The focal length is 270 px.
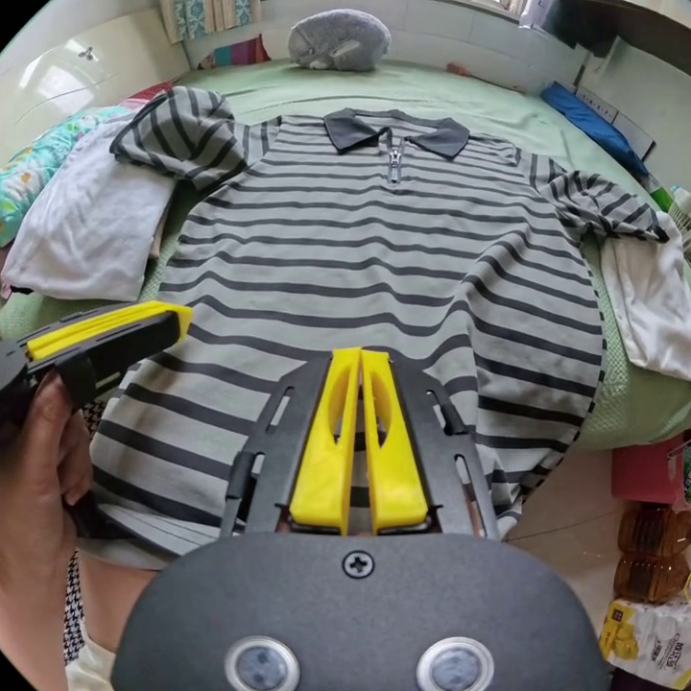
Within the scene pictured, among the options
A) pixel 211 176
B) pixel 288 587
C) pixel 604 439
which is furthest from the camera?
pixel 211 176

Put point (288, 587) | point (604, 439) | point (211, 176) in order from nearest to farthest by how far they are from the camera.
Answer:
point (288, 587) → point (604, 439) → point (211, 176)

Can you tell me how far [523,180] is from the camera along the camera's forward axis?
31.1 centimetres

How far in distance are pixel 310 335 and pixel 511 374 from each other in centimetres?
18.4

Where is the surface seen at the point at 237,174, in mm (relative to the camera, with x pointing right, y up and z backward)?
(-157, 244, -325)

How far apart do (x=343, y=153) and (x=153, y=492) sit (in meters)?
0.478

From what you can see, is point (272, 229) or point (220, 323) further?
point (272, 229)

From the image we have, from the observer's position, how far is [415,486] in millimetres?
63

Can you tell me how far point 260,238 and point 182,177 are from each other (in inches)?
6.11

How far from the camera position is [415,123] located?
409 millimetres

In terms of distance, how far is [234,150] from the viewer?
1.015ft

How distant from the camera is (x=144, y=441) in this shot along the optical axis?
17.5cm

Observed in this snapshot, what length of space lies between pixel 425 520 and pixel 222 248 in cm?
32.5

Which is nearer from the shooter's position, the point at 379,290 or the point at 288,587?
the point at 288,587

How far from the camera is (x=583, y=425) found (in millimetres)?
207

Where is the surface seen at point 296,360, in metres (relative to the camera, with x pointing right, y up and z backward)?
(-0.043, -0.012, -0.228)

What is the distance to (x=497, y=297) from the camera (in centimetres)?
22.6

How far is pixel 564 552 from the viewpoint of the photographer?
1.446 ft

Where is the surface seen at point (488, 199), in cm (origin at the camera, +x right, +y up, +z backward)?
(18.6, 19.9, -29.6)

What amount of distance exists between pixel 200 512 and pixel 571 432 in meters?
0.348

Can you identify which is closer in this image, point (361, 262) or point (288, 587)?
point (288, 587)

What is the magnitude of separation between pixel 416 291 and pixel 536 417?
170 mm

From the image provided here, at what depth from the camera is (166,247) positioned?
0.291 m
